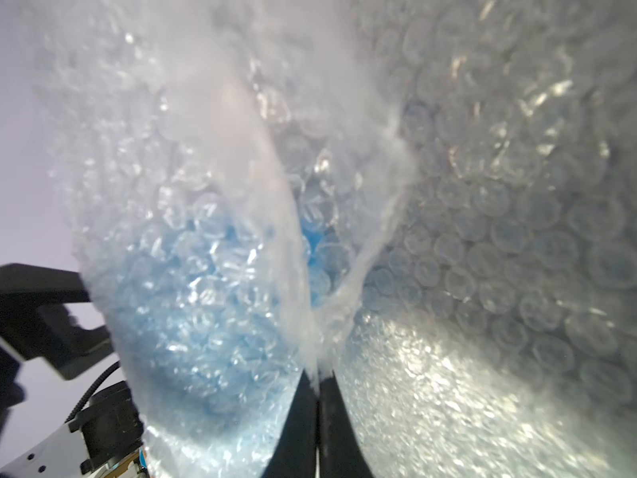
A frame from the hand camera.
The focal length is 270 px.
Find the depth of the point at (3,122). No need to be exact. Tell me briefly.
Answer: 450mm.
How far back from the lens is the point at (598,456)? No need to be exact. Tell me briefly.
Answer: About 80mm from the camera.
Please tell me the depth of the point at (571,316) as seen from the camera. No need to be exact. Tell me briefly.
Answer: Around 75mm.
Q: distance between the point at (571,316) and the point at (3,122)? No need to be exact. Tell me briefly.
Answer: Somewhere around 749mm.
